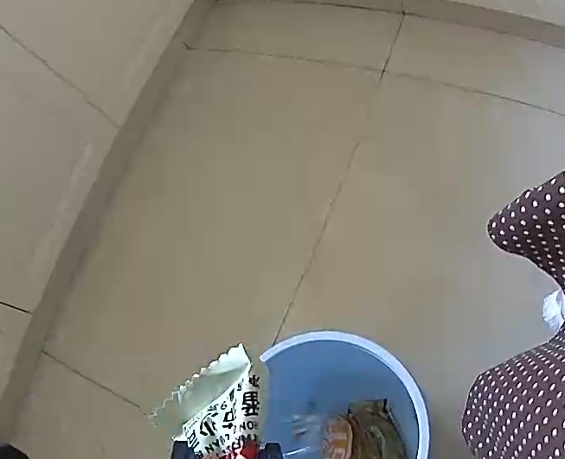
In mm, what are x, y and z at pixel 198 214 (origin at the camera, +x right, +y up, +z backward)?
(-160, 30, -1022)

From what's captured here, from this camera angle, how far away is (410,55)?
39.98 inches

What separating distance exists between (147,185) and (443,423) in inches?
29.05

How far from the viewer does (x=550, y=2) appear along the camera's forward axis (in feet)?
2.667

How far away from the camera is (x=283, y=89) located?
1.077m

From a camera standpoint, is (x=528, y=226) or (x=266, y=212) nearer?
(x=528, y=226)

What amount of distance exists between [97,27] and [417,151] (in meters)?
0.634

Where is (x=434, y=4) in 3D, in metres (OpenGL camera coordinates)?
(0.313, 0.465, -0.990)

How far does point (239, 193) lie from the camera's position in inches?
39.87

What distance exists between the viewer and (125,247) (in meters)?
1.047

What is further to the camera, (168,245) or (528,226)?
(168,245)

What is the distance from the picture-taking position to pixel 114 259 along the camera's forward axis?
3.429 ft

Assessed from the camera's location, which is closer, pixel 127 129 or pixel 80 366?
pixel 80 366

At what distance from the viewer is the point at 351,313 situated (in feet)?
2.819

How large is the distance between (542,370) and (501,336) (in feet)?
1.588

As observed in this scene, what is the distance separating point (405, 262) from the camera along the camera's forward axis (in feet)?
2.835

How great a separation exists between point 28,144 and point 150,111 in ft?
1.084

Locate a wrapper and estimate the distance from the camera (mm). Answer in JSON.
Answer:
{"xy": [223, 420], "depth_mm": 129}
